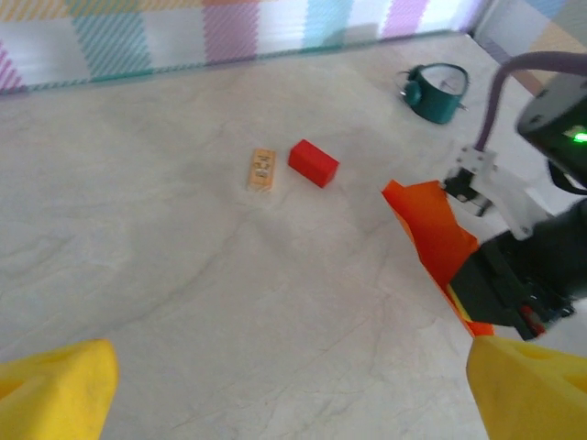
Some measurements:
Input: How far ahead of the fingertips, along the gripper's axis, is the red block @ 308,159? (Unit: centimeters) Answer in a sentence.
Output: Looking down the gripper's axis, the fingertips are behind the red block @ 308,159 by 37.1 centimeters.
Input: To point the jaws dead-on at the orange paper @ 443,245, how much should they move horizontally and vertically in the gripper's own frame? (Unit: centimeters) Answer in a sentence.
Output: In the gripper's own frame, pointing the fingers straight at the orange paper @ 443,245 calls for a shift of 13.5 centimeters to the right and 8.3 centimeters down.
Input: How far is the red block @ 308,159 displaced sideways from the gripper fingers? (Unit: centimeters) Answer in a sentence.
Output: Compared with the fingertips, the red block @ 308,159 sits off to the side by 2.6 centimeters to the right.
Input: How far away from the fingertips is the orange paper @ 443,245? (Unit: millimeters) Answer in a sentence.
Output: Measured from the fingertips, the orange paper @ 443,245 is 257 millimeters away.
